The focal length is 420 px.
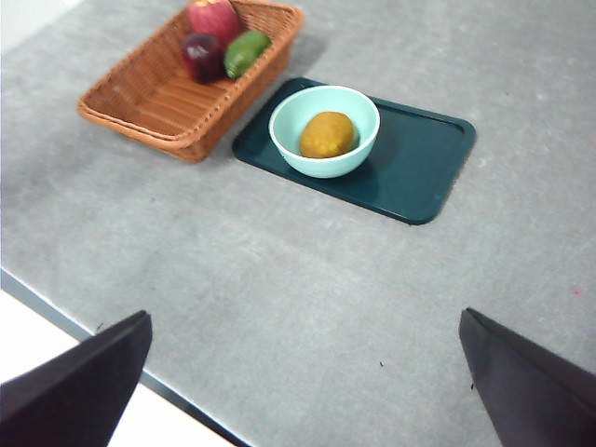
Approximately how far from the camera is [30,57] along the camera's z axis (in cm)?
72.1

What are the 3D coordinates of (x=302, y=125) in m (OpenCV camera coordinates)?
(-0.004, -0.114, 0.492)

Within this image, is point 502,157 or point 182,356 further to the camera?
point 502,157

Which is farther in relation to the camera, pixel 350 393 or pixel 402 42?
pixel 402 42

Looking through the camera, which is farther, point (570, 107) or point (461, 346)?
point (570, 107)

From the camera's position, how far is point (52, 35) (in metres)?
0.752

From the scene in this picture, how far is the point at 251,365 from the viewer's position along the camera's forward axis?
374 mm

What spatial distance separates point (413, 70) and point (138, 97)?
382 millimetres

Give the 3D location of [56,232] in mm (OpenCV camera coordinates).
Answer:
(-288, 12, 488)

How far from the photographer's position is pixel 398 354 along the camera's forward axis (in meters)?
0.365

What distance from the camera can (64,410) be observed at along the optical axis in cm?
8.6

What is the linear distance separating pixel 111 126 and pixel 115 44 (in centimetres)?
30.0

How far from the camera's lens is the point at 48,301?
43.6 cm

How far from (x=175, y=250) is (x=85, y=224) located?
124 mm

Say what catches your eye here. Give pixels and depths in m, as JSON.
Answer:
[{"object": "bowl", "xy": [365, 114], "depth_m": 0.470}, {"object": "plate", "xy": [424, 178], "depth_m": 0.469}]

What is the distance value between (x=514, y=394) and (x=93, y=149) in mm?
589

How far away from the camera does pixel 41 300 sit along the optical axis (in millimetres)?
440

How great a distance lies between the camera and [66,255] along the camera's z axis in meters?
0.467
